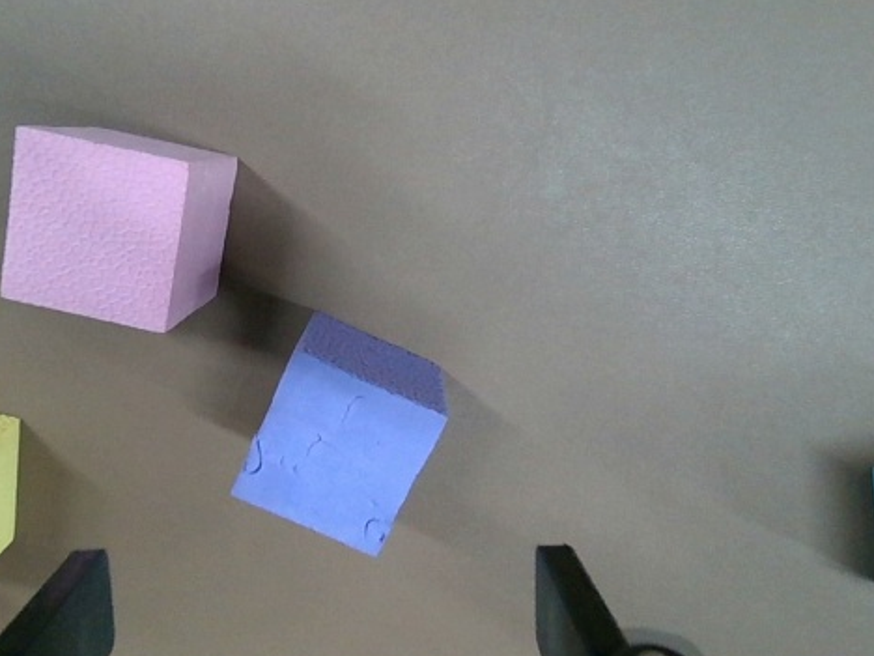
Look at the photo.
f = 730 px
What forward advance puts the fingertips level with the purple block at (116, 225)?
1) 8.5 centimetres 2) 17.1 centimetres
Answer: 1
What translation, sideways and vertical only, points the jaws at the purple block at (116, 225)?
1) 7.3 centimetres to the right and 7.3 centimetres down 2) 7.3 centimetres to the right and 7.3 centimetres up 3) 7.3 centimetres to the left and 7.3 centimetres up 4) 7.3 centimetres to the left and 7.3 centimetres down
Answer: 3
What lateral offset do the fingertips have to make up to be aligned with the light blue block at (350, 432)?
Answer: 0.4 centimetres to the right
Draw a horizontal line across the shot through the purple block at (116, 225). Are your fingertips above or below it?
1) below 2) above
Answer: 1
